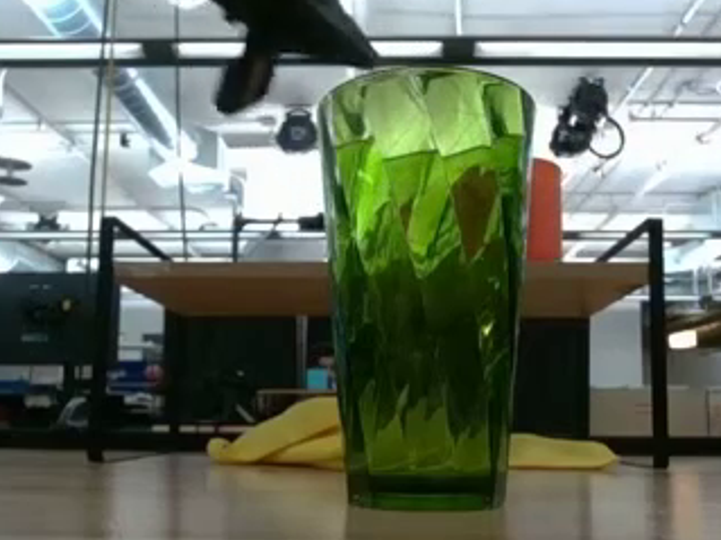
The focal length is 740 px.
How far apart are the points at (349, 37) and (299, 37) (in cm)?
3.4
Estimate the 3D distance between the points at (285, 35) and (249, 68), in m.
0.060
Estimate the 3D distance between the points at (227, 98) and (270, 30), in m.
0.064
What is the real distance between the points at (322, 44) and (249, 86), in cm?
8.2
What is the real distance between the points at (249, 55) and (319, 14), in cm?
7.8
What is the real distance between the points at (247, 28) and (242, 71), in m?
0.045
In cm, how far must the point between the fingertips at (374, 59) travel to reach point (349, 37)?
2.4
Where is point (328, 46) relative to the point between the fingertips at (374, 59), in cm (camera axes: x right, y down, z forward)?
-3.1, -0.6, -0.8
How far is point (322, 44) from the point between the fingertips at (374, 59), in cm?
3.7
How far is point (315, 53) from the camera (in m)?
0.506
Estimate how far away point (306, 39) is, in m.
0.500
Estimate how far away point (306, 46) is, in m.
0.503
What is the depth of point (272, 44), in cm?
50.5
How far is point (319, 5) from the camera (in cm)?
48.7
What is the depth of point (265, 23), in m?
0.507
